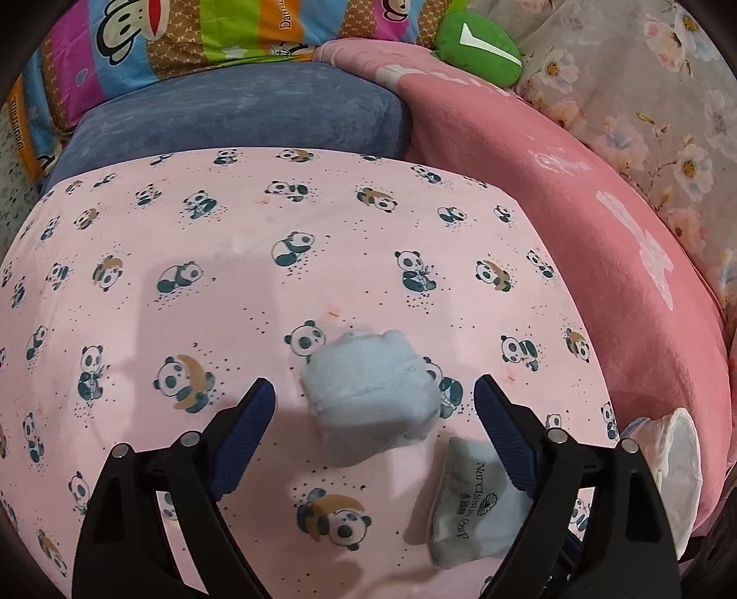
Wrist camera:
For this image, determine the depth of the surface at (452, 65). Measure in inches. That's 28.8 in.
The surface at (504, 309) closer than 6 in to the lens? no
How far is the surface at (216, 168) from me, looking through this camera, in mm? 212 mm from the camera.
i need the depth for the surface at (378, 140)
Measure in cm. The surface at (378, 140) sits about 51.6 cm away.
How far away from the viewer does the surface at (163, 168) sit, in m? 0.202 m from the camera.
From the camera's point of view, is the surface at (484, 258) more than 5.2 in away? yes
